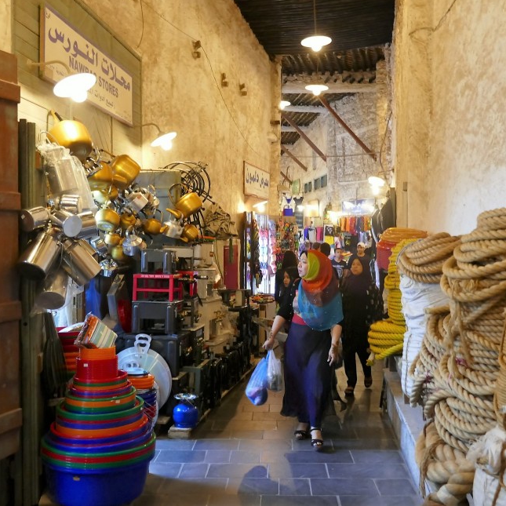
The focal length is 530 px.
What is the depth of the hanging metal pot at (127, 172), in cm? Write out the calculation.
Edge pixels: (123, 154), (123, 190)
Physical size ≈ 28.4 cm
Size in the image = 190 − 154 = 36 px
Depth = focal length × physical size ÷ size in the image = 530 × 28.4 ÷ 36 = 418.1 cm
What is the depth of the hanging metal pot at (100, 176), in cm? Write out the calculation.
Edge pixels: (102, 163), (102, 189)
Physical size ≈ 19.4 cm
Size in the image = 189 − 163 = 26 px
Depth = focal length × physical size ÷ size in the image = 530 × 19.4 ÷ 26 = 395.5 cm
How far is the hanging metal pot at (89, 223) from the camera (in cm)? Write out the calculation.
Edge pixels: (88, 211), (88, 238)
Physical size ≈ 16.4 cm
Size in the image = 238 − 211 = 27 px
Depth = focal length × physical size ÷ size in the image = 530 × 16.4 ÷ 27 = 321.9 cm
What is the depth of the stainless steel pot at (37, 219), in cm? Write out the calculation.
Edge pixels: (20, 218), (50, 218)
Physical size ≈ 16.4 cm
Size in the image = 50 − 20 = 30 px
Depth = focal length × physical size ÷ size in the image = 530 × 16.4 ÷ 30 = 289.7 cm
